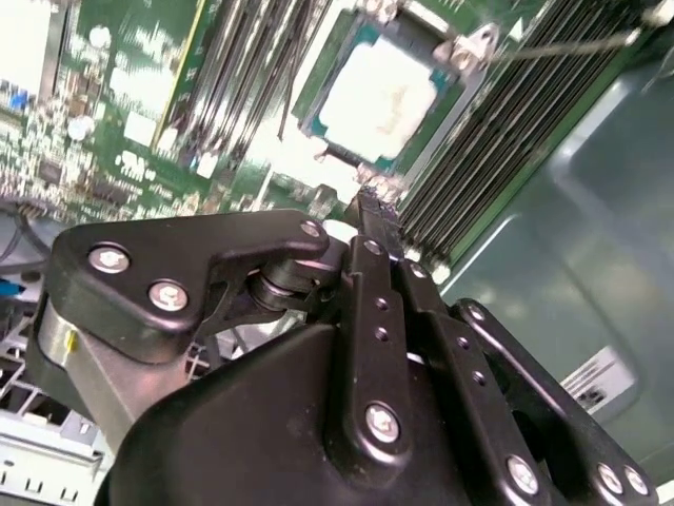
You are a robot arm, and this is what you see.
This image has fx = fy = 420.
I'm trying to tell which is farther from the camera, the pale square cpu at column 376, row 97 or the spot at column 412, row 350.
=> I think the pale square cpu at column 376, row 97.
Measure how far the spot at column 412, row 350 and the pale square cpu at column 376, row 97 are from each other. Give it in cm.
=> About 12.8 centimetres, straight-line.
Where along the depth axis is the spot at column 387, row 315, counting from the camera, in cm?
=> Roughly 9.0 centimetres.
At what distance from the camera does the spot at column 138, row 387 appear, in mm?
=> Somewhere near 65 millimetres.
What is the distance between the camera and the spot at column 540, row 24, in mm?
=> The depth is 179 millimetres.
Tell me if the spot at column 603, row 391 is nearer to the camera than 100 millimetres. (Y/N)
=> N
